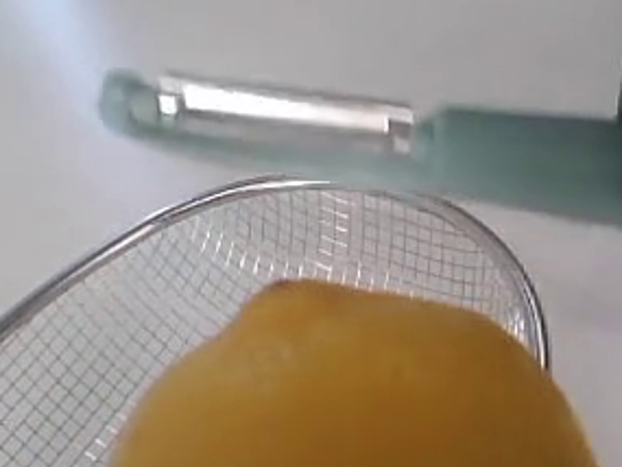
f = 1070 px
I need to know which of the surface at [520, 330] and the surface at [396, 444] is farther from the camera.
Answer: I'd go with the surface at [520, 330].
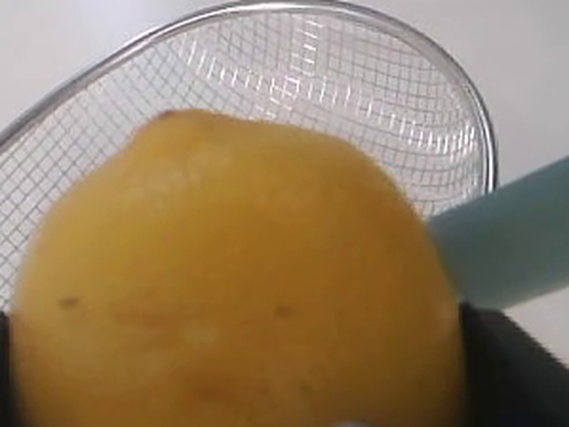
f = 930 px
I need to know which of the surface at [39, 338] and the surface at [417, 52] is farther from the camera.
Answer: I'd go with the surface at [417, 52].
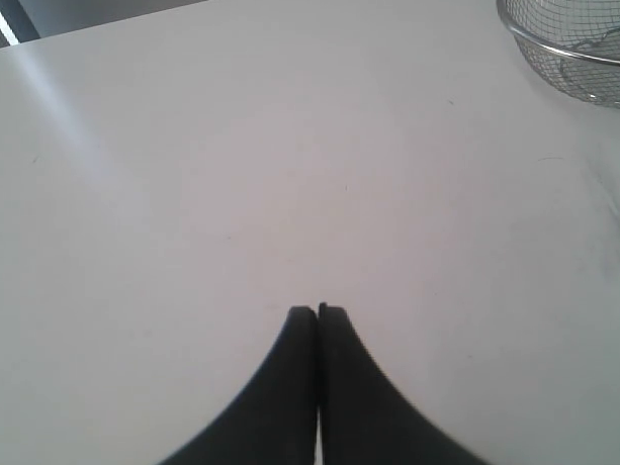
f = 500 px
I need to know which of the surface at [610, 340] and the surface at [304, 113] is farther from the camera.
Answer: I'd go with the surface at [304, 113].
